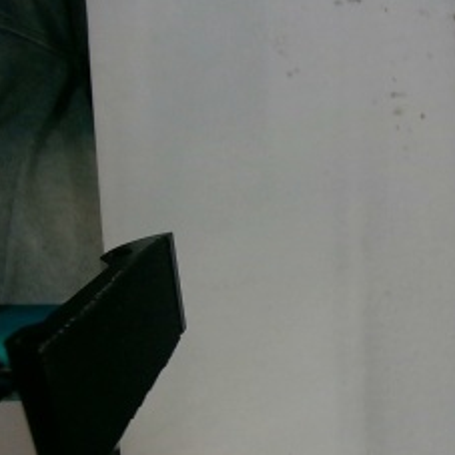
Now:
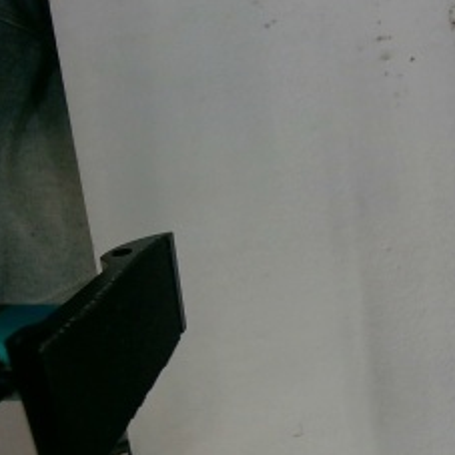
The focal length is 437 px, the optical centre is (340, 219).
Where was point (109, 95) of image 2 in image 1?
[134, 126]
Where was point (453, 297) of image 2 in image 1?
[446, 343]
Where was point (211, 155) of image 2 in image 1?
[226, 191]
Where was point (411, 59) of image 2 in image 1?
[422, 116]
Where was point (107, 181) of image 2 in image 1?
[125, 207]
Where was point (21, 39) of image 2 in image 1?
[49, 58]
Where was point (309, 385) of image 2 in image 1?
[302, 418]
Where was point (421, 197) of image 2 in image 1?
[422, 246]
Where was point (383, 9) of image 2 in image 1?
[399, 68]
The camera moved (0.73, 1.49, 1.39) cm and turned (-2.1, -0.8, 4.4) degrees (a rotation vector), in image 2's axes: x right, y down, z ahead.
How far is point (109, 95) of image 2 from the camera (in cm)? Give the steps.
Same point in image 1: (134, 126)
Lens distortion: small
Corrected for the turn = (134, 126) rotated by (2.1, 0.8, -4.4) degrees = (133, 126)
Parallax in y = 126 - 95 = 31 px
Pixels from centre = 126 - 219 = -93 px
Depth = (focal length · move down - pixels from centre · move ahead) / parallax = (437 · 1.49 - (-93) · 1.39) / 31 = (651.13 - (-129.27)) / 31 = 780.4 / 31 = 25.2 cm
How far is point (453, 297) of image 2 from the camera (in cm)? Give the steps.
Same point in image 1: (446, 343)
Lens distortion: small
Corrected for the turn = (446, 343) rotated by (2.1, 0.8, -4.4) degrees = (460, 318)
Parallax in y = 318 - 297 = 21 px
Pixels from centre = 318 - 219 = 99 px
Depth = (focal length · move down - pixels from centre · move ahead) / parallax = (437 · 1.49 - 99 · 1.39) / 21 = (651.13 - 137.61) / 21 = 513.52 / 21 = 24.5 cm
